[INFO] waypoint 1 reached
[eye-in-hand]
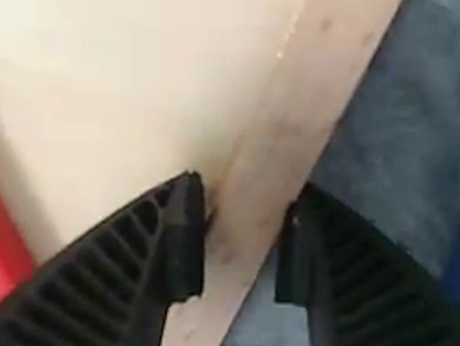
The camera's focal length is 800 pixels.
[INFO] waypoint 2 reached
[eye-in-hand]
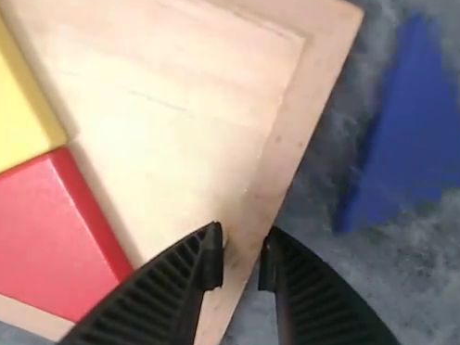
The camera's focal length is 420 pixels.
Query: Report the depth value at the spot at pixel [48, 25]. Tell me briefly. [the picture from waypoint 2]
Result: Its depth is about 5.0 inches.
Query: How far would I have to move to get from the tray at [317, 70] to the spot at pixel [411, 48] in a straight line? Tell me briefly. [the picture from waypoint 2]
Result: Just about 1.1 inches.
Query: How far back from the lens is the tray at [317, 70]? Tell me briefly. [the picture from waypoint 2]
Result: The depth is 4.7 inches.
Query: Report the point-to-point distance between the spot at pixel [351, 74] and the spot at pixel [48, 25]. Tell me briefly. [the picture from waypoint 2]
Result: Somewhere around 3.6 inches.
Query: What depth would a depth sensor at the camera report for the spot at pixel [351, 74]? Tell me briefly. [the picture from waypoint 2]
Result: Its depth is about 5.1 inches.
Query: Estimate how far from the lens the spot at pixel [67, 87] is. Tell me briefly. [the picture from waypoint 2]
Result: It's 5.2 inches away.
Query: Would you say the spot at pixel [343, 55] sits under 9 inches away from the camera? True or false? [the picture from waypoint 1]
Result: True.
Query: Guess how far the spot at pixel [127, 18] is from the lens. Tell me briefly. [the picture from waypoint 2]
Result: Close to 4.9 inches.
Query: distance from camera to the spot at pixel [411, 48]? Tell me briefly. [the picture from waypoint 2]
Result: The depth is 4.8 inches.
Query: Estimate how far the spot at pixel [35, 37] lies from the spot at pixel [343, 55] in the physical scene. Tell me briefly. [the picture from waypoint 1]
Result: Estimated: 1.9 inches.
